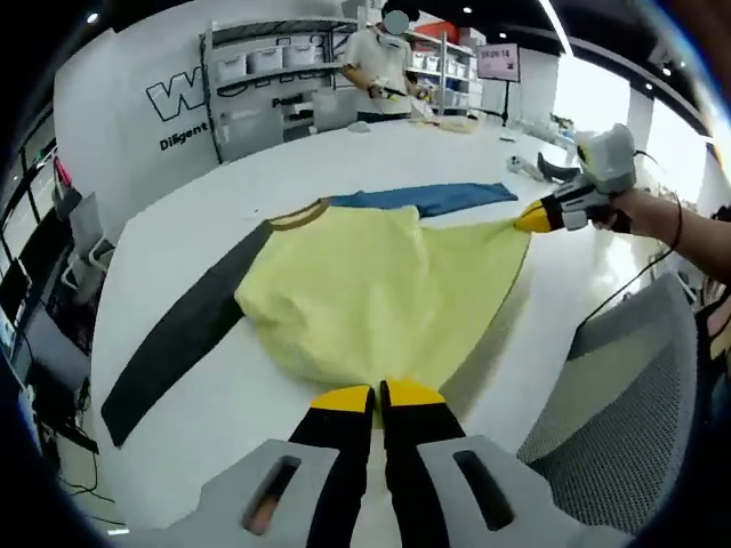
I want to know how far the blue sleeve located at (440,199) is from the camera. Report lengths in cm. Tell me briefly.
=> Close to 46.0 centimetres.
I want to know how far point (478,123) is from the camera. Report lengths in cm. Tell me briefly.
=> Close to 130.4 centimetres.
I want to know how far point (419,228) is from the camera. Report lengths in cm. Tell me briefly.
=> Close to 35.2 centimetres.
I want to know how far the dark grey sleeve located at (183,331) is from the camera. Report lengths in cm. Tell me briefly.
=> Close to 24.8 centimetres.
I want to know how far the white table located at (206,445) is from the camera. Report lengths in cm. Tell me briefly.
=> Close to 15.2 centimetres.
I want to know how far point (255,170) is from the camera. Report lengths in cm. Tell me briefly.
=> Close to 68.1 centimetres.
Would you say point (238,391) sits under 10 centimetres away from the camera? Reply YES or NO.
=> NO
